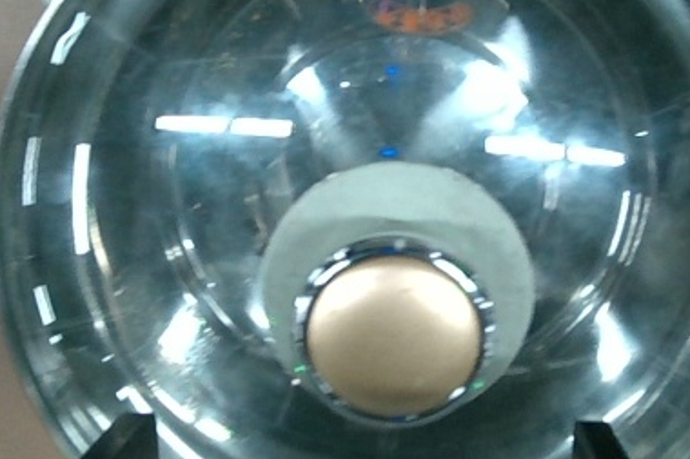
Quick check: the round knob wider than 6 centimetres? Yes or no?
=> No
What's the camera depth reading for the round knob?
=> About 15.1 centimetres
